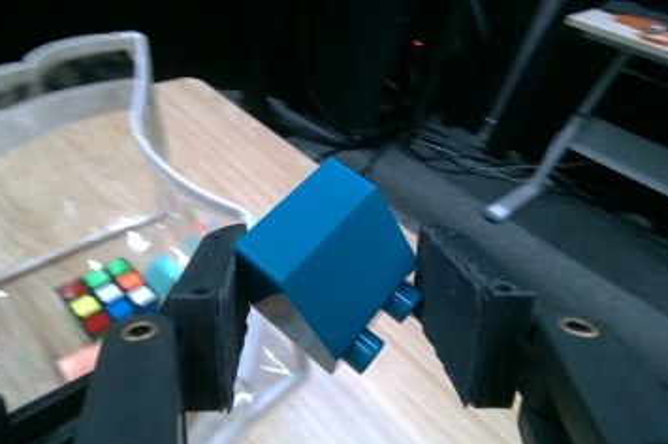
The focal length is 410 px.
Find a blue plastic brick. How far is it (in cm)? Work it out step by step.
Location: (326, 251)
Edges: (278, 326), (390, 215)
Size in pixels = √((390 − 278)² + (326 − 215)²) = 158 px
Physical size ≈ 3.5 cm
Distance = focal length × physical size / size in pixels = 410 × 3.5 / 158 = 9.1 cm
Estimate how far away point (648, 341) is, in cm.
130.1
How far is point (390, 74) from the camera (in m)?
1.69
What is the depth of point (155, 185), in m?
0.50
